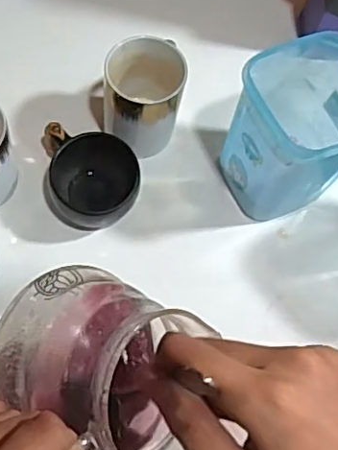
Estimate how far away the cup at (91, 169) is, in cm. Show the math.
Endpoints: (91, 131), (91, 231)
True span ≈ 9.3 cm
Span in pixels = 231 - 131 = 100 px
Focal length ≈ 580 px
Depth = focal length * true span / span in pixels = 580 * 9.3 / 100 = 53.9 cm
